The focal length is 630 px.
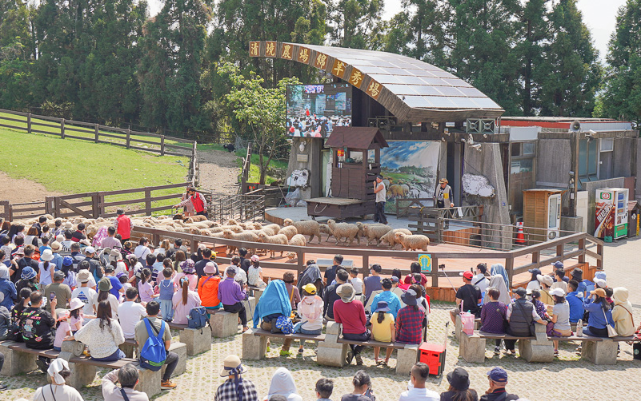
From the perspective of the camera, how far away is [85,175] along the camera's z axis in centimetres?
2964

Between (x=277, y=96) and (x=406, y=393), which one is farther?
(x=277, y=96)

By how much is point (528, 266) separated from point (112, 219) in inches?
520

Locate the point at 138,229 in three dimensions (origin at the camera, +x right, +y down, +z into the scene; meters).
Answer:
(-4.99, 0.80, 17.24)

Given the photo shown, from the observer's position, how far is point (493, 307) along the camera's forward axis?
1119 cm

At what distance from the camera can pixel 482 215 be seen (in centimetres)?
2283

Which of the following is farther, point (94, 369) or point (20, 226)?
point (20, 226)

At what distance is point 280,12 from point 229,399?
39242 millimetres

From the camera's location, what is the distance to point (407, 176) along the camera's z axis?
24.1 m

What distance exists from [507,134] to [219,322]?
15.0 m

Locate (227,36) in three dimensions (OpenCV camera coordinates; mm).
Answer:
(-6421, -11371, 43418)

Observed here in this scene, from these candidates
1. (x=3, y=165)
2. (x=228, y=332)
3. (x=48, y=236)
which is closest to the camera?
(x=228, y=332)

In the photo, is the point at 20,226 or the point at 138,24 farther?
the point at 138,24

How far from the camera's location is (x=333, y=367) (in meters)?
10.5

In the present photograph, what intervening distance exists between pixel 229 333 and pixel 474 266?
8405mm

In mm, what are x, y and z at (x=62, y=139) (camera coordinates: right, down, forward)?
(-14862, -3519, 35962)

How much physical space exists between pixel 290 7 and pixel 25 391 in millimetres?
37072

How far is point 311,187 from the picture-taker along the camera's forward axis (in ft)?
86.9

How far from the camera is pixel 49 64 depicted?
50.4 metres

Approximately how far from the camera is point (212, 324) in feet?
39.6

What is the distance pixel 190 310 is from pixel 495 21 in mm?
35182

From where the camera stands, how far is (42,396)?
6693 millimetres

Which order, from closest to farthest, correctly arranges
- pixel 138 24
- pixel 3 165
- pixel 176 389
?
1. pixel 176 389
2. pixel 3 165
3. pixel 138 24
